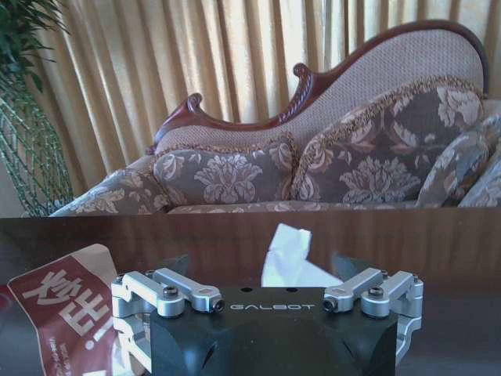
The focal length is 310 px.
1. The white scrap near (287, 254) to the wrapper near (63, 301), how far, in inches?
roughly 7.6in
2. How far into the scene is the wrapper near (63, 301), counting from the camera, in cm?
roughly 24.5cm
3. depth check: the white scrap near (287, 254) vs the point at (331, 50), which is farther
the point at (331, 50)
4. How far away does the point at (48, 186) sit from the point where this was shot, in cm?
roughly 185.5cm
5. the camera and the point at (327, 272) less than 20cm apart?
no
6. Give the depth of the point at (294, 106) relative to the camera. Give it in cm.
roughly 155.2cm
